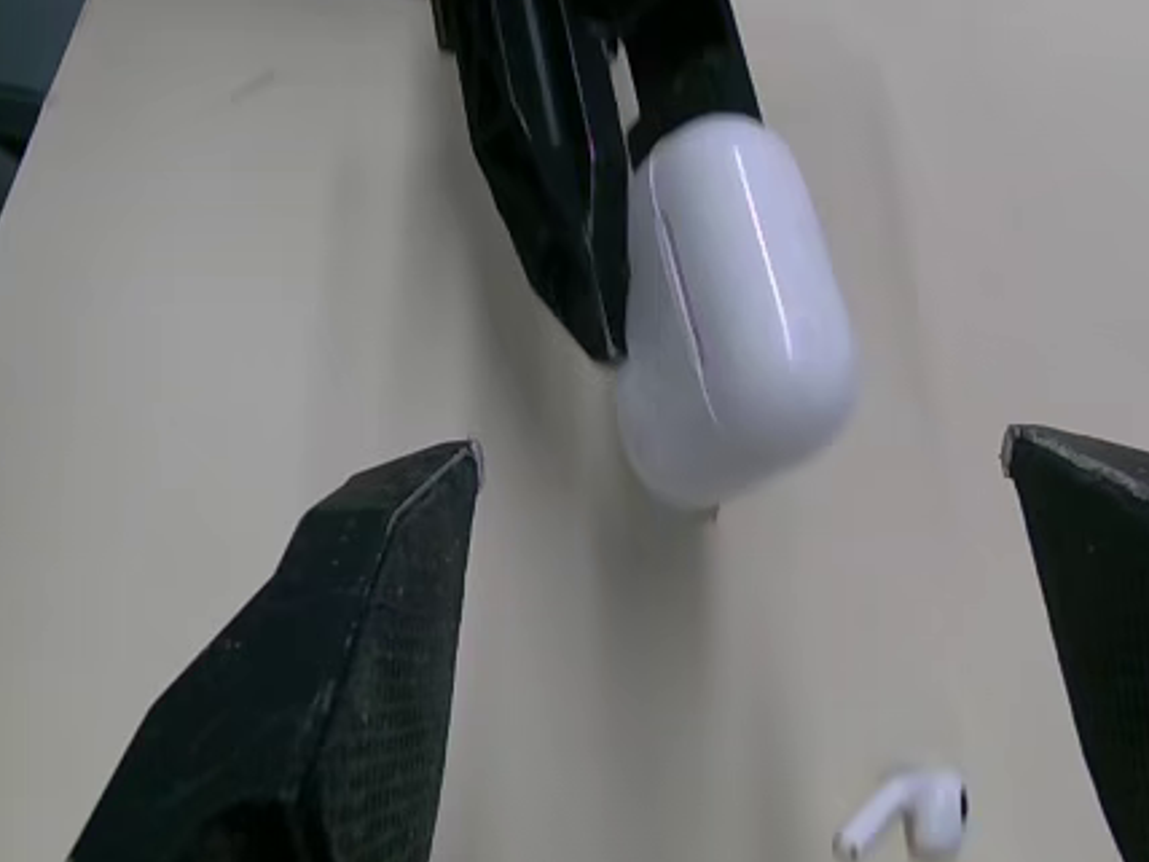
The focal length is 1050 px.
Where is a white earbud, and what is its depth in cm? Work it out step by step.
Pixel: (924, 796)
Endpoints: (849, 822), (967, 811)
Size in pixels = sqrt((967 - 849)^2 + (822 - 811)^2) = 119 px
Actual size ≈ 2.7 cm
Distance from the camera = focal length * actual size / size in pixels = 1050 * 2.7 / 119 = 23.8 cm
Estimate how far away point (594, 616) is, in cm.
23.0
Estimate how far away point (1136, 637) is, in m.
0.076
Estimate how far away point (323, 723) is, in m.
0.061
